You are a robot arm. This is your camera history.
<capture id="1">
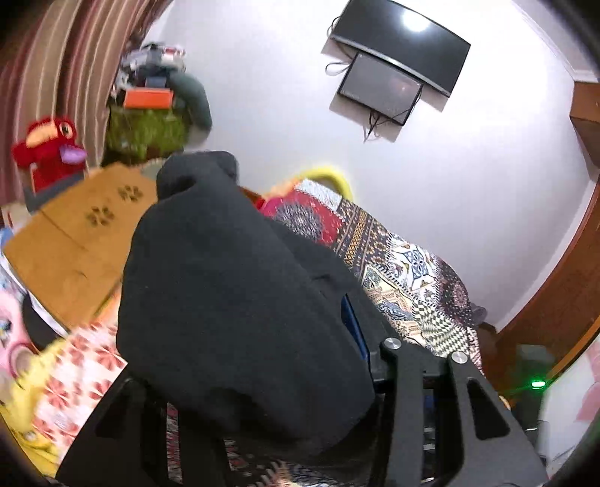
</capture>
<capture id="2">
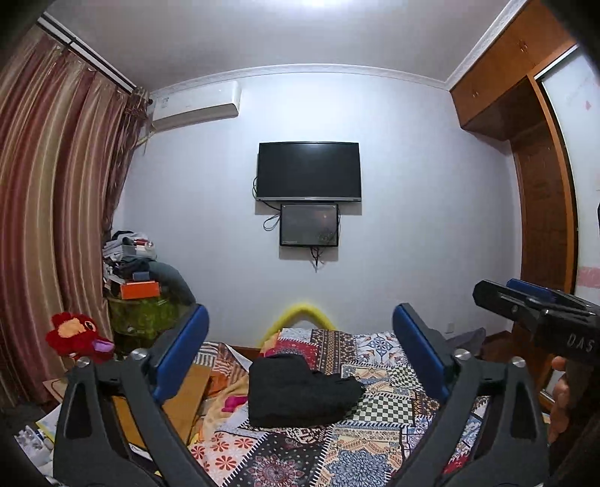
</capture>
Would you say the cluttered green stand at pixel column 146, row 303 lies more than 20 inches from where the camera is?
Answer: Yes.
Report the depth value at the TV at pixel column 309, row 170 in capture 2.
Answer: Around 60.6 inches.
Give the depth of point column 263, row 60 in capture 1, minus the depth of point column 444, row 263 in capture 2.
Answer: -20.8 inches.
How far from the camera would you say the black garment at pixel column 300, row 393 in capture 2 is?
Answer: Around 19.0 inches.
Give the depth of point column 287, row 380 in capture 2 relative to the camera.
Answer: Around 21.4 inches.
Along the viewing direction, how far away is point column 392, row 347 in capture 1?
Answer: Around 2.9 inches.
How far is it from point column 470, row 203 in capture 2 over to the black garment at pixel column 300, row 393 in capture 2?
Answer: Around 75.9 inches.
